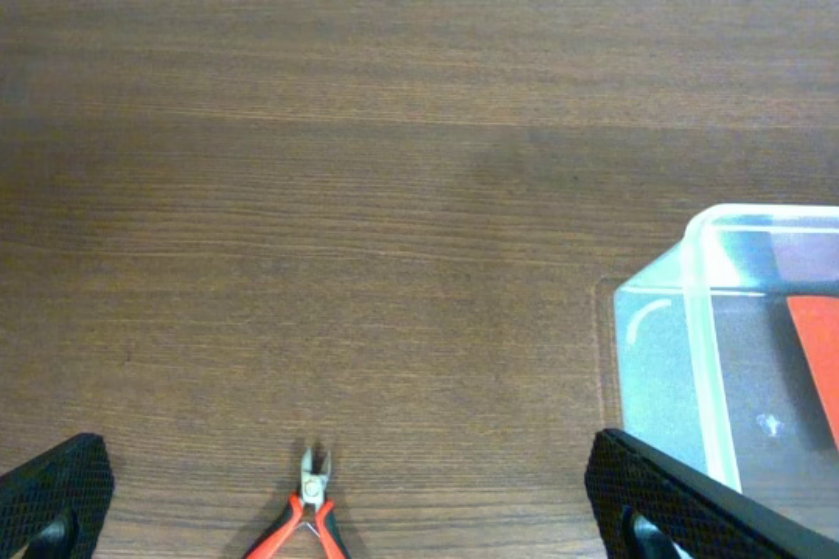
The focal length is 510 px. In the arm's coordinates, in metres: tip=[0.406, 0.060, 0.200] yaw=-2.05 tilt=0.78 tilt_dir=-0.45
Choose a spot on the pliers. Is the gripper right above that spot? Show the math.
Pliers: at (311, 496)
Spot straight below the gripper: (359, 453)
Error right in the picture ~ -0.026 m
Error up in the picture ~ -0.023 m
Picture right, in the arm's axes = (cos(yaw), sin(yaw)) = (cos(-2.05), sin(-2.05)) = (-0.461, -0.887)
Picture up, in the arm's axes = (-sin(yaw), cos(yaw)) = (0.887, -0.461)
Move = error right * picture right + error up * picture up = -0.026 * (-0.461, -0.887) + (-0.023) * (0.887, -0.461) = (-0.008, 0.034) m
Target = tip + move = (0.406, 0.060) + (-0.008, 0.034) = (0.398, 0.094) m
Length of the move = sqrt((-0.008)**2 + 0.034**2) = 0.035 m
Lined up (within 0.02 m)? 0.035 >= 0.02, so no
